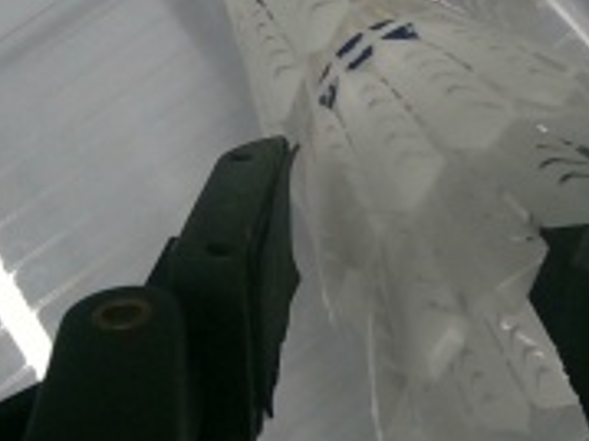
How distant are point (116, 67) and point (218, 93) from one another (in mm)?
26

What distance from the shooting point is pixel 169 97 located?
6.82 inches

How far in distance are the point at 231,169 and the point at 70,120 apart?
0.300ft

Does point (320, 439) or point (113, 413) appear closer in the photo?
point (113, 413)

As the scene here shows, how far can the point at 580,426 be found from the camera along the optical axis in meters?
0.149

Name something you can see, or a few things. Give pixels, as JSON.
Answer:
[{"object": "white plastic shuttlecock", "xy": [383, 100]}]

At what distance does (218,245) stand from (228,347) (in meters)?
0.011

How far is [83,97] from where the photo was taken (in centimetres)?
17.6

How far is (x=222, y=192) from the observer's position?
9.2 cm

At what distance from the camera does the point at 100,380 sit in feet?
0.214

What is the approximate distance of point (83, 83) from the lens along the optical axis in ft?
0.579

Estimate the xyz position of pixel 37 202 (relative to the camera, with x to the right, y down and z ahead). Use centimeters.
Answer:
(-5.9, -0.5, 17.2)

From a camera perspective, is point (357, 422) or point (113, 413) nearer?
point (113, 413)

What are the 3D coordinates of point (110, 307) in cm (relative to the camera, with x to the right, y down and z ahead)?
(-1.8, 0.9, 7.5)

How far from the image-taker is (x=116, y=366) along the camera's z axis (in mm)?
67

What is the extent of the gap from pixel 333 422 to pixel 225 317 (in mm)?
86

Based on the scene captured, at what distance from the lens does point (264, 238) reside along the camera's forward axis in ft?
0.283
